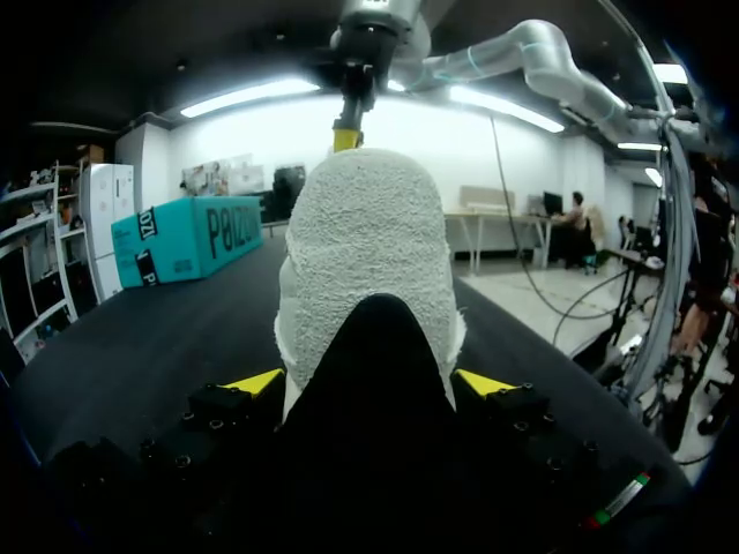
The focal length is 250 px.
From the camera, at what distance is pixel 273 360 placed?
16.4 centimetres

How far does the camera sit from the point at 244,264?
475 mm

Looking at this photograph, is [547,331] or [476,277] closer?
[547,331]

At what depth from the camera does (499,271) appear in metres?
2.947

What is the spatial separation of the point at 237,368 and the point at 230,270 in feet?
1.142

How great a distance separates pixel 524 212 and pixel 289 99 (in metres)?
4.015

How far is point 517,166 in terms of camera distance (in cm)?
316.3

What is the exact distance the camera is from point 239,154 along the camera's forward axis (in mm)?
2577

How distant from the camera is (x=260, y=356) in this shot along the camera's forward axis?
169mm

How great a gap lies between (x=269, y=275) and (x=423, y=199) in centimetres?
35.4

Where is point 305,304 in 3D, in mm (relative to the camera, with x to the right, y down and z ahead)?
(-25, 8, 90)

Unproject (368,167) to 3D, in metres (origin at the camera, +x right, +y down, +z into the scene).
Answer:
(-0.001, -0.045, 0.089)

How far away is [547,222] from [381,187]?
407.8 cm

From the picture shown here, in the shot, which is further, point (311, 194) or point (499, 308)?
point (499, 308)

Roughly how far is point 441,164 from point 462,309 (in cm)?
338.9

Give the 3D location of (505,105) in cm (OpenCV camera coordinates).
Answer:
(197.6, -260.5, 245.5)

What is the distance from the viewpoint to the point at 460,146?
2.976 metres

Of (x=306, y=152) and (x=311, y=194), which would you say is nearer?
(x=311, y=194)

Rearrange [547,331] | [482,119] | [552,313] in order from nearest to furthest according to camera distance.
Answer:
[547,331], [552,313], [482,119]

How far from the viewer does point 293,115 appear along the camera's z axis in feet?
8.340

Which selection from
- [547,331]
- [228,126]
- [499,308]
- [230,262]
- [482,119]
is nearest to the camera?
[499,308]

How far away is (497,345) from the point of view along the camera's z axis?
0.555ft

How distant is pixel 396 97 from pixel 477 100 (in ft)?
3.852
